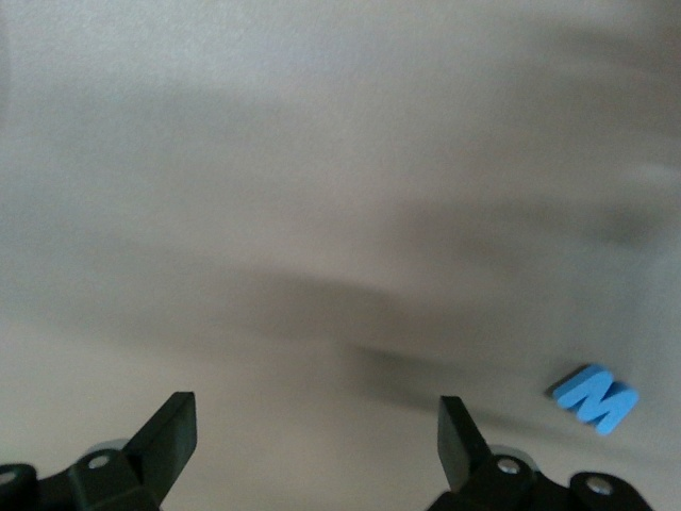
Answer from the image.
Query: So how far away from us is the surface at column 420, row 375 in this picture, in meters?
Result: The camera is 0.242m from the surface at column 420, row 375.
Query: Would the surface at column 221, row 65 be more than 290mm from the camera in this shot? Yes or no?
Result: No
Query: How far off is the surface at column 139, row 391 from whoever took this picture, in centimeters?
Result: The surface at column 139, row 391 sits about 25.8cm away.
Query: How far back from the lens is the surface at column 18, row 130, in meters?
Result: About 0.211m from the camera.
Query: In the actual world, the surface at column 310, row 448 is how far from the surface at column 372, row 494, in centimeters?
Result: That's roughly 5.4cm.
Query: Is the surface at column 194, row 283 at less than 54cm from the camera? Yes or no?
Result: Yes
